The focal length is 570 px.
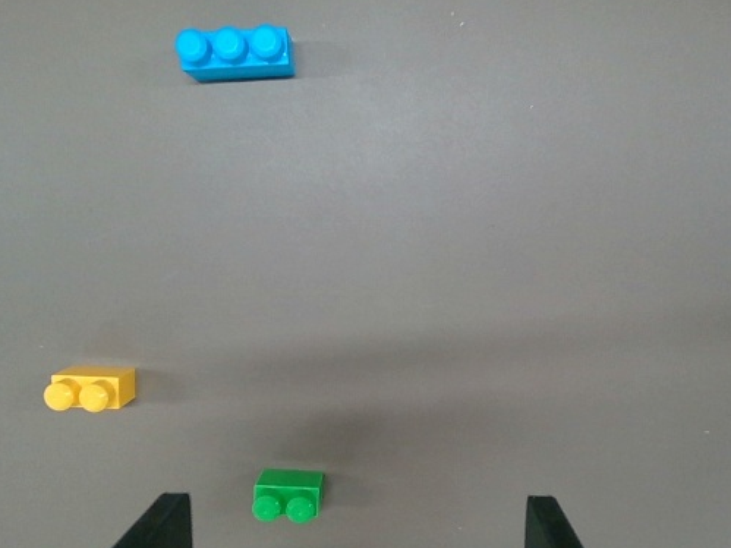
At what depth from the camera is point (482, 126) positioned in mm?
545

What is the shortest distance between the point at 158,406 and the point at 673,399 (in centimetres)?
52.6

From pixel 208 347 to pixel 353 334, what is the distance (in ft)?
0.475

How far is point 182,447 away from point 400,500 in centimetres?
23.0

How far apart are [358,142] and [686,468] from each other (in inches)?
18.80

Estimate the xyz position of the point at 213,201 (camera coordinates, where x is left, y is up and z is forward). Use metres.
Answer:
(0.146, 0.069, 0.558)

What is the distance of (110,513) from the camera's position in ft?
1.938

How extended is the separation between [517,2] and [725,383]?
435mm

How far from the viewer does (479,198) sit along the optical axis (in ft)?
1.808

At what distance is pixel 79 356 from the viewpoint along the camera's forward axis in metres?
0.576

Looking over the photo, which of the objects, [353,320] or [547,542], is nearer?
[547,542]

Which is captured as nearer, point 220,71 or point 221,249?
point 220,71

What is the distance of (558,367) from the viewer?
1.850 ft

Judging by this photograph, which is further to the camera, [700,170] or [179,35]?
[700,170]

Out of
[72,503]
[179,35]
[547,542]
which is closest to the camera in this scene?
[547,542]

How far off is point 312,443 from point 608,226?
36.8 centimetres

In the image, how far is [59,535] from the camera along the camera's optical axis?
0.594 m

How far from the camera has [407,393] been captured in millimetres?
570

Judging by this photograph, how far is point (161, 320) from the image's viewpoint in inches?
22.44

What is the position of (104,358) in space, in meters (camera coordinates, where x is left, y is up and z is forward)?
(0.259, -0.084, 0.575)

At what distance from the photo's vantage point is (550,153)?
545 mm

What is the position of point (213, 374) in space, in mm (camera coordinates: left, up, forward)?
(152, -101, 574)

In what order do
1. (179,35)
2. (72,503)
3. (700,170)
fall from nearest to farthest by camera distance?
1. (179,35)
2. (700,170)
3. (72,503)
